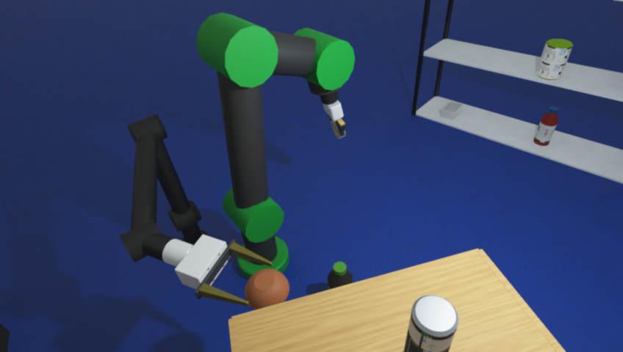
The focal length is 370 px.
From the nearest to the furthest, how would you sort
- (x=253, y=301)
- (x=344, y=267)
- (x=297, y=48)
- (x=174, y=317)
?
1. (x=253, y=301)
2. (x=297, y=48)
3. (x=344, y=267)
4. (x=174, y=317)

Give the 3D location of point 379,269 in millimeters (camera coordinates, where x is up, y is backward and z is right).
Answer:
(-253, -1005, 183)

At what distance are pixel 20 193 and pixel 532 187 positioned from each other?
179.4 centimetres

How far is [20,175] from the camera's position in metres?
1.451

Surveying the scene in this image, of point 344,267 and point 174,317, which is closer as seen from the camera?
point 344,267

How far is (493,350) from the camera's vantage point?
528mm

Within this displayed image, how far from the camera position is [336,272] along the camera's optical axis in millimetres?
842

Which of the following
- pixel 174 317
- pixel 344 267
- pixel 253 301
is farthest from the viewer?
pixel 174 317

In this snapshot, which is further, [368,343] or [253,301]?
[253,301]

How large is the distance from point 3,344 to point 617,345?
51.91 inches

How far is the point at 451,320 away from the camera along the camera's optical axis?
426 mm

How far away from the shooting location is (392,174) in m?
1.310

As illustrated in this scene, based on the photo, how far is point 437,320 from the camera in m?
0.427

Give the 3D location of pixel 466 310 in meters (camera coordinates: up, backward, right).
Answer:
(-0.209, -0.577, 0.240)

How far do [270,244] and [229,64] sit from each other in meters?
0.500

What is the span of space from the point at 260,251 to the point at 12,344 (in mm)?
637

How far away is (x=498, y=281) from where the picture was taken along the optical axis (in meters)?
0.613

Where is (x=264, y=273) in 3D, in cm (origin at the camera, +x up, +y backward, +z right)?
(-17.3, -65.7, -8.4)

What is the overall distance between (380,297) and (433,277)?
0.099 metres

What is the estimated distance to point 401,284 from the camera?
2.038 feet

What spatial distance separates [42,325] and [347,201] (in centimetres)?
89.6

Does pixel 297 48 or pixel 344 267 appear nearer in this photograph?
pixel 297 48

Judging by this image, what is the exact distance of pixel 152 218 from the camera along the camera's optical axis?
0.767 metres
